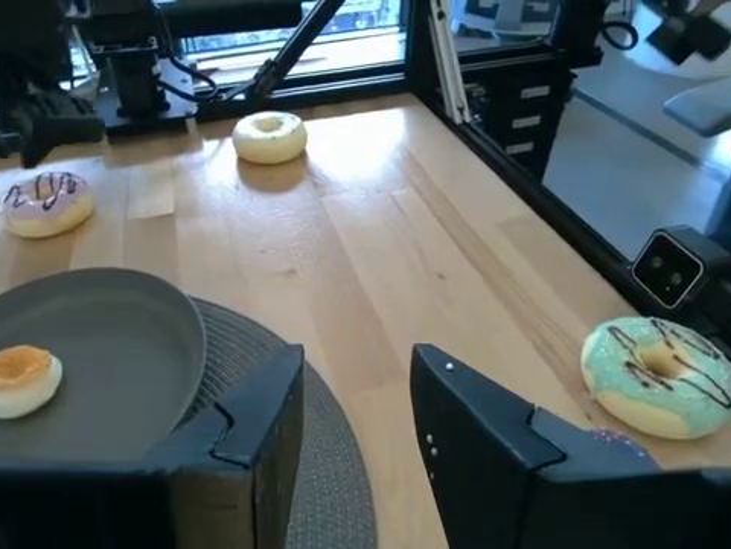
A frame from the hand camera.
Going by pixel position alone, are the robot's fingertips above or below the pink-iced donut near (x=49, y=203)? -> below
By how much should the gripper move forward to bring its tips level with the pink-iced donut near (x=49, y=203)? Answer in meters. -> 0.344
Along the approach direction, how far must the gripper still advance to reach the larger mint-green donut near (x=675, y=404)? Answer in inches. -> 5.6
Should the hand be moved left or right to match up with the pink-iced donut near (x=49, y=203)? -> left
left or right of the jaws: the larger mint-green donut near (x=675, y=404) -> right
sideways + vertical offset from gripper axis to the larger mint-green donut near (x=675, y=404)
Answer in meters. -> right by 0.194 / down by 0.106
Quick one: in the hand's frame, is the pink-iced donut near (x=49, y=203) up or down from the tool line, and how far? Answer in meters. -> down by 0.031
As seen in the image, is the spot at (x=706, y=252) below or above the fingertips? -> above
